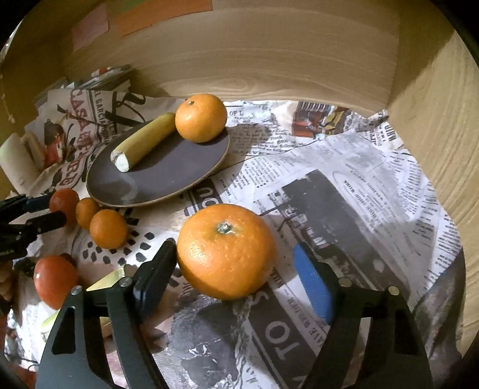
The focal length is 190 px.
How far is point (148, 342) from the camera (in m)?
0.088
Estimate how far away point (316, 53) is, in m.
0.205
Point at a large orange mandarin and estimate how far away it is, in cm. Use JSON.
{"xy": [226, 251], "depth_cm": 9.4}
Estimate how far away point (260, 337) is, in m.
0.091
